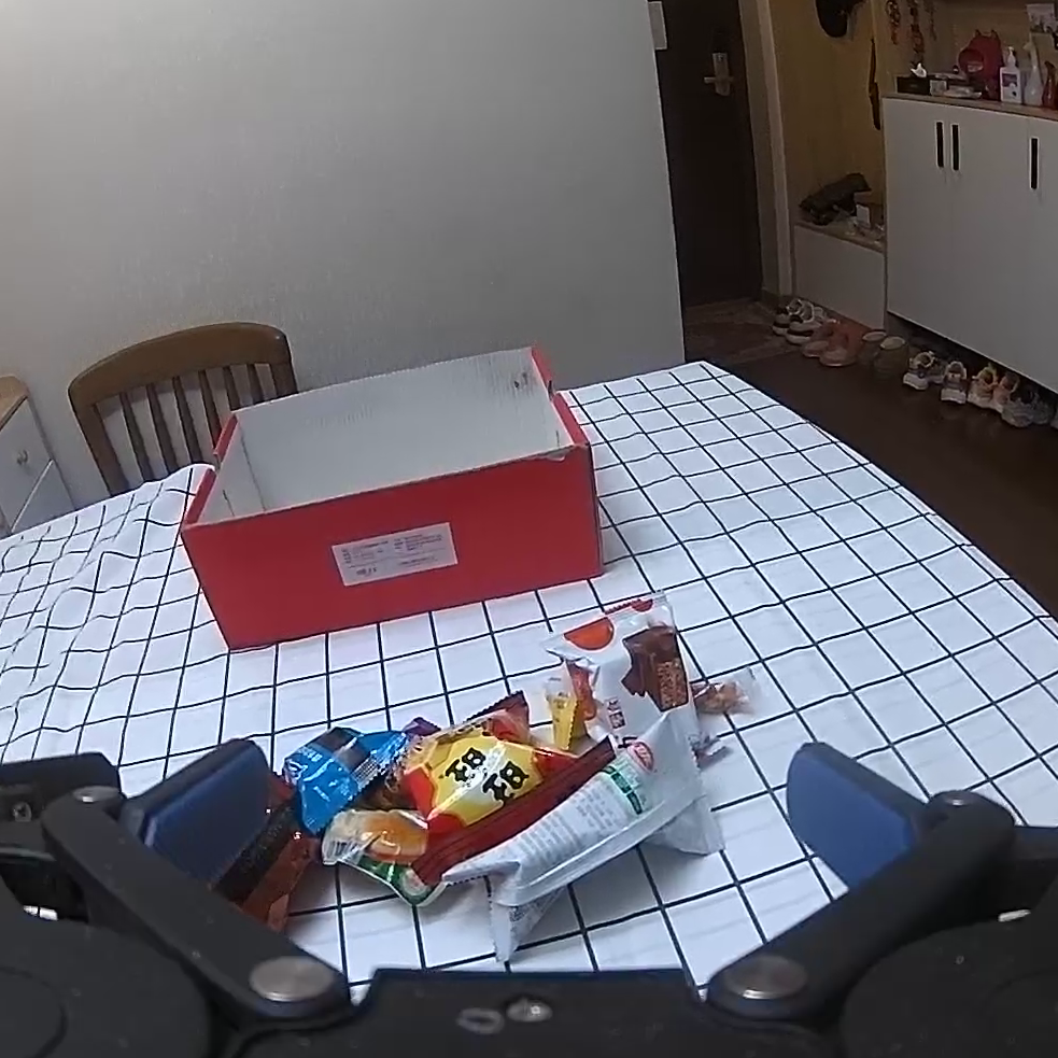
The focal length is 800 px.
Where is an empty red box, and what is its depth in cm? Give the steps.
Position in the image: (399, 550)
Opposite edges: (182, 539), (591, 454)
Span in pixels = √((591 − 182)² + (539 − 454)²) = 418 px
Real span ≈ 27.1 cm
Depth = focal length × real span / span in pixels = 800 × 27.1 / 418 = 51.9 cm
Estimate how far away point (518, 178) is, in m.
1.319
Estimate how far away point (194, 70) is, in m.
1.055
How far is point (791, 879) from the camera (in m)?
0.341
